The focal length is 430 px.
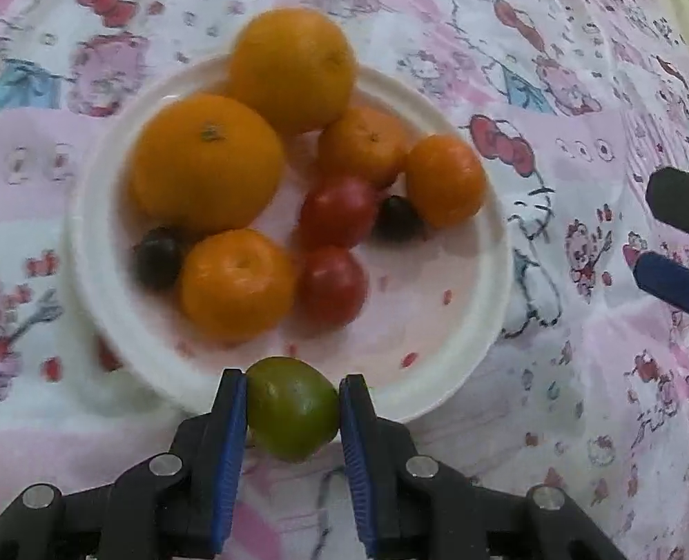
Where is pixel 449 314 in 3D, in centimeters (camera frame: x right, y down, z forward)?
(4.8, 1.6, 19.2)

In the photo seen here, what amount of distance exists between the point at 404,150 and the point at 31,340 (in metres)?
0.190

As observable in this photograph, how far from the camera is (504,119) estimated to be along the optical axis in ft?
0.815

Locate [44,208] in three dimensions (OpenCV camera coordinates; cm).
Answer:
(-13.1, -3.2, 15.2)

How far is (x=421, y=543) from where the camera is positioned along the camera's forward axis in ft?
0.207

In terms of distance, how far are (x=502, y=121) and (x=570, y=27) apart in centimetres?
20.5

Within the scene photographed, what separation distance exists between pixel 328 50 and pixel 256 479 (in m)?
0.184

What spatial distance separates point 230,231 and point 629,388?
24.6cm

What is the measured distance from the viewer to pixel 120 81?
0.603 feet

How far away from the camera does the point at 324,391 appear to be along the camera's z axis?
0.404ft

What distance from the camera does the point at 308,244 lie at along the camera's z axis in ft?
0.619

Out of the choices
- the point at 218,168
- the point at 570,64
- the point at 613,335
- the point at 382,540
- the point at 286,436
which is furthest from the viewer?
the point at 570,64

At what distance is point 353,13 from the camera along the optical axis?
0.818ft

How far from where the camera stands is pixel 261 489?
0.509 ft

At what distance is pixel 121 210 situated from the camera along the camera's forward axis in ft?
0.528

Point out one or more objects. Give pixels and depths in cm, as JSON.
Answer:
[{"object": "green tomato", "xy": [292, 415], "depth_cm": 11.6}, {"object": "white plate", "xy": [454, 346], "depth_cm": 17.8}]

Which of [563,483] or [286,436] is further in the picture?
[563,483]

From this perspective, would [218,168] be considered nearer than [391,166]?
Yes
